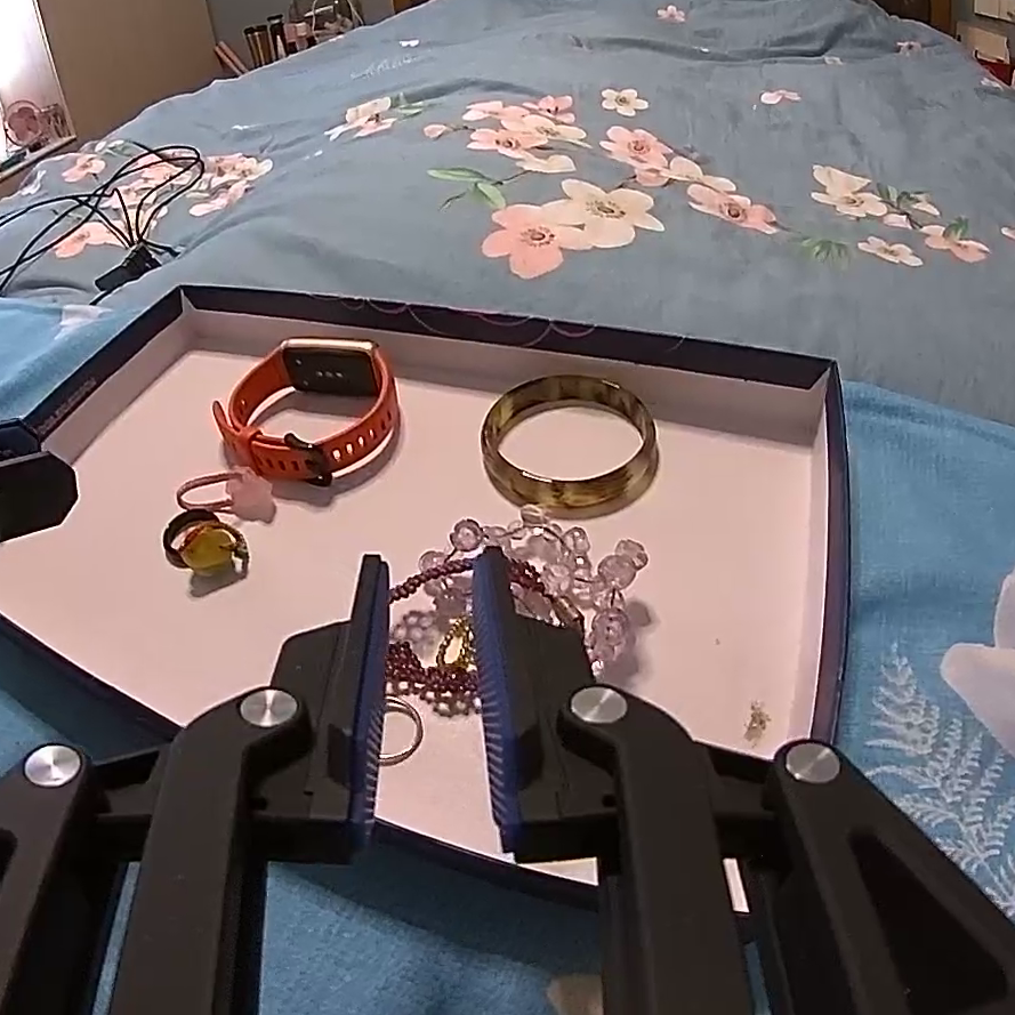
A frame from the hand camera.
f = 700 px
The real-world width of the orange smartwatch at (316,368) is close to 6.9 cm.
The orange smartwatch at (316,368) appears at a camera distance of 28.3 cm.
